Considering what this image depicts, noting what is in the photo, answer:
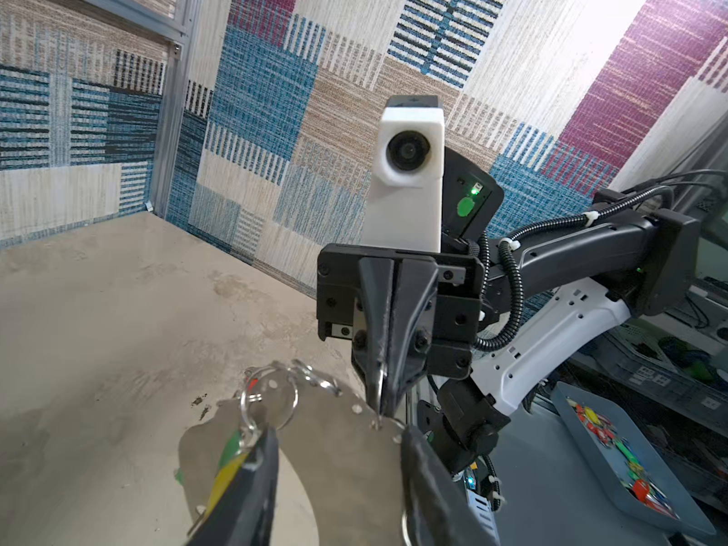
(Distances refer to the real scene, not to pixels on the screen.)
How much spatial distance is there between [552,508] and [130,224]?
0.955 metres

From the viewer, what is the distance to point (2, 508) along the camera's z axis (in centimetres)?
24.1

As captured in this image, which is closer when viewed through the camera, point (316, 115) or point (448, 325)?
point (448, 325)

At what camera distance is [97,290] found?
0.459 meters

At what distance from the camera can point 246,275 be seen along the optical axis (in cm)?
68.2

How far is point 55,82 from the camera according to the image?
0.439 m

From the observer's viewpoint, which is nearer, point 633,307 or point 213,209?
point 633,307

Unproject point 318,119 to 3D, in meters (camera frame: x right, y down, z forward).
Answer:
(-0.102, -0.311, 0.650)

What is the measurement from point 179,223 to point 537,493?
37.25 inches

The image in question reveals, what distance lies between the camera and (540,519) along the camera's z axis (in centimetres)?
51.9

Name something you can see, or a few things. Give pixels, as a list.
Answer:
- yellow tag (221, 486)
- band (335, 454)

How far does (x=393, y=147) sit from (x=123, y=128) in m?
0.704

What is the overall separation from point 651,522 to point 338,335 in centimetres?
77.2

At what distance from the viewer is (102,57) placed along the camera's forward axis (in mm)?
490

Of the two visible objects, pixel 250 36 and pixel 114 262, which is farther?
pixel 250 36

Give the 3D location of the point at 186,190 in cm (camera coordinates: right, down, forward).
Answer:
(-45.7, -19.7, 74.5)

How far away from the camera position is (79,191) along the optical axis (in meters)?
0.550

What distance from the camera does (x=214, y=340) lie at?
492 millimetres
